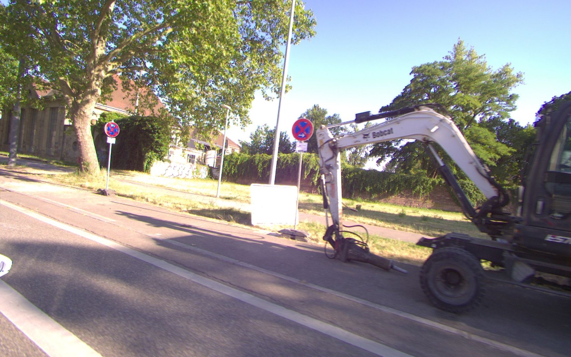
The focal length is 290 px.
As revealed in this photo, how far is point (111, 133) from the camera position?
473 inches

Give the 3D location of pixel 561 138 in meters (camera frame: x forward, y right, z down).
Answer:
(3.64, 3.41, -0.57)

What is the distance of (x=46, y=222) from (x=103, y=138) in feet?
96.0

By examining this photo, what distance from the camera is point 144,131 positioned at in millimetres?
27833

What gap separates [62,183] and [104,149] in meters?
21.5

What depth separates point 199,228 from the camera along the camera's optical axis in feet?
25.7

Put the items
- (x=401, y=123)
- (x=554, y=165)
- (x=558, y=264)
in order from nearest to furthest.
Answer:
(x=554, y=165) → (x=558, y=264) → (x=401, y=123)

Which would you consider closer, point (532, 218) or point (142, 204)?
point (532, 218)

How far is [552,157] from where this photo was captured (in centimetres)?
369

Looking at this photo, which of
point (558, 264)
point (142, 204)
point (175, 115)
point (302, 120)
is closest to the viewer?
point (558, 264)

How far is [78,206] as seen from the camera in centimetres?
919

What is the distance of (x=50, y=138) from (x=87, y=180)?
34.4m

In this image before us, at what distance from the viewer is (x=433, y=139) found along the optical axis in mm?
5220

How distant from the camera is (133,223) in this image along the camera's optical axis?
25.0ft

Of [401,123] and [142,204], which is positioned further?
[142,204]

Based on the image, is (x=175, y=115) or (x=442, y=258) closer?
(x=442, y=258)

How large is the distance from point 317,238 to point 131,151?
87.7 feet

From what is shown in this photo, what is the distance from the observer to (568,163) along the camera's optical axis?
142 inches

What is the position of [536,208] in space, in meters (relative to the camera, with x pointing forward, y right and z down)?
(3.72, 3.17, 0.27)

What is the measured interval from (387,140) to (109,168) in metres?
32.6

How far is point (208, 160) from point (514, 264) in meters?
60.6

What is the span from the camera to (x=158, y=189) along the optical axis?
16174 mm

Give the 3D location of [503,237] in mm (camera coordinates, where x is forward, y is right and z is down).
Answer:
(4635, 3415, 778)
